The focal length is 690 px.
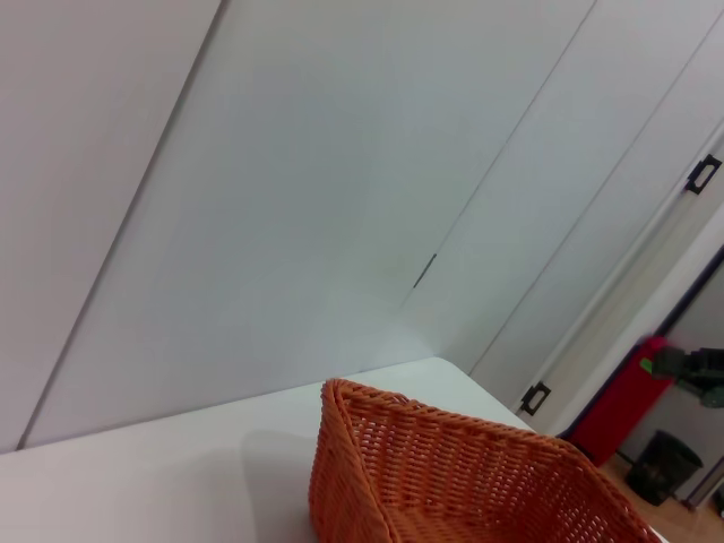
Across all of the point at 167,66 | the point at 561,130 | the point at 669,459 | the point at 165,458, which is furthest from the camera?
the point at 669,459

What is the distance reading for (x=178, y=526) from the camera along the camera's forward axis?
0.458 metres

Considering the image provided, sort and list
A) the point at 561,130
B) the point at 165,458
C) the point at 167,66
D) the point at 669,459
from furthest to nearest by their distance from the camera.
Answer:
the point at 669,459, the point at 561,130, the point at 165,458, the point at 167,66

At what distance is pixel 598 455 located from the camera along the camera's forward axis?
3505mm

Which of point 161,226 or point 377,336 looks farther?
point 377,336

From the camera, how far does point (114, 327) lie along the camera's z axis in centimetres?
44.6

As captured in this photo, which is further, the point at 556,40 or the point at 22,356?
the point at 556,40

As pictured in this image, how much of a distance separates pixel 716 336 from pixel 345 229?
3.542 metres

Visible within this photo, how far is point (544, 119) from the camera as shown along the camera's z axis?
71.5cm

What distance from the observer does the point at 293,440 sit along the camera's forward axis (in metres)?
0.611

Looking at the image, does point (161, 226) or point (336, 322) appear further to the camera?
point (336, 322)

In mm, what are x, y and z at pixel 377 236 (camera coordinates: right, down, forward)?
(21, -34, 617)

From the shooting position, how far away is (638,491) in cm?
343.3

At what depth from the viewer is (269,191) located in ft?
1.538

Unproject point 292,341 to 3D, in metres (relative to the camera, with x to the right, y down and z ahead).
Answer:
(-0.057, 0.061, 0.631)

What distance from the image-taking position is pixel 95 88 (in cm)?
33.1

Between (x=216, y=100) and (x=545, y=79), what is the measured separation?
0.381m

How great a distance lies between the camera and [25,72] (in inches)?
12.03

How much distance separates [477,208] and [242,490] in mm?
383

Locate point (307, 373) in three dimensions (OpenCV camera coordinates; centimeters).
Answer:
(-4.8, 10.1, 69.6)

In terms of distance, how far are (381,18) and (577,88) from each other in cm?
36.6

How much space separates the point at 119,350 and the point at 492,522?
36.5 cm
